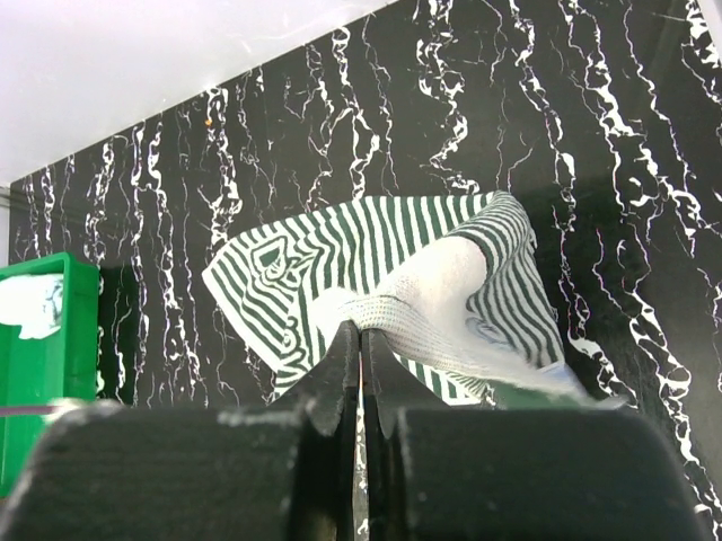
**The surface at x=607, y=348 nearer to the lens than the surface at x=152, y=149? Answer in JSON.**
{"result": true}

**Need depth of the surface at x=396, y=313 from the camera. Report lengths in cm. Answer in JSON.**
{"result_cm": 15.2}

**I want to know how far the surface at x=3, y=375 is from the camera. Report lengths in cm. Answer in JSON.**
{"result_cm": 75.7}

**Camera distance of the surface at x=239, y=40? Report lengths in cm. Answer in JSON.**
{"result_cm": 59.4}

